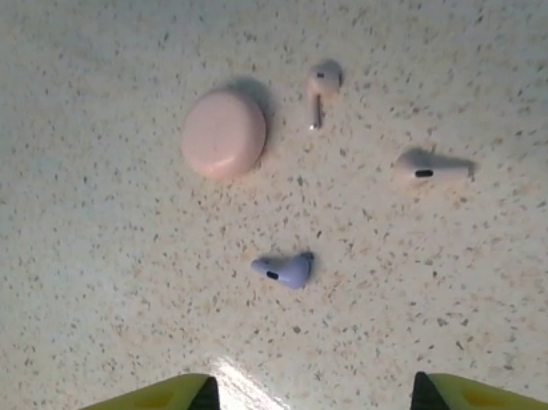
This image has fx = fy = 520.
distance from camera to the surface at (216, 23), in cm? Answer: 31.0 cm
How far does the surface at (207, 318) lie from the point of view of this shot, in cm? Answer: 28.4 cm
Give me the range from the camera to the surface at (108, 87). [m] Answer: 0.347 m
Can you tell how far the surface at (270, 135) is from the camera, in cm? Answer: 28.1 cm
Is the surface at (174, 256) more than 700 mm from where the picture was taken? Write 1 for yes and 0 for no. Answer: 0
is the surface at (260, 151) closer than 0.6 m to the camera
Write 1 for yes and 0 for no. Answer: 1
